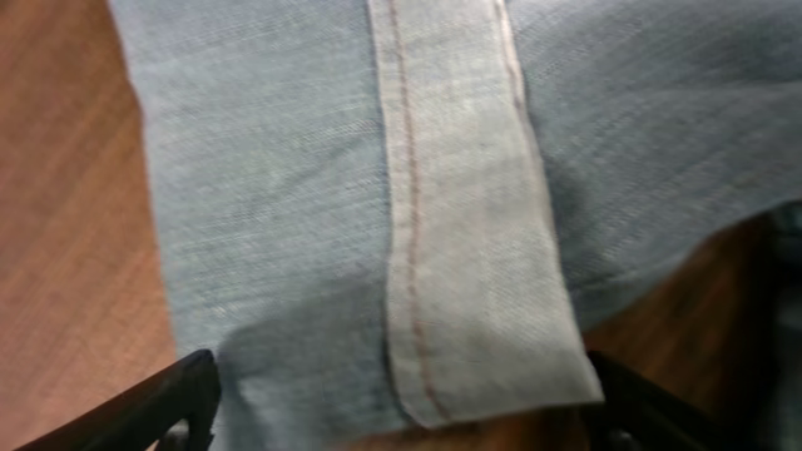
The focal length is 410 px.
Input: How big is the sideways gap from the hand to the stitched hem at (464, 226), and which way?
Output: Roughly 0.6 inches right.
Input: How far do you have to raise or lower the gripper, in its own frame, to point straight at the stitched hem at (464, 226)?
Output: Moving 1.1 inches up aligns it.
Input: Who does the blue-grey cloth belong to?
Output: Can't tell from the photo.
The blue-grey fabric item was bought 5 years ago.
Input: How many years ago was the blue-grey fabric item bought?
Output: 5 years ago.
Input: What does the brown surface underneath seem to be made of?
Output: Wood, or something wood-look.
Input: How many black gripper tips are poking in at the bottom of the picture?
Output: There are two black gripper tips at the bottom.
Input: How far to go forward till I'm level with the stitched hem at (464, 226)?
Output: 0.8 inches in the pointing direction.
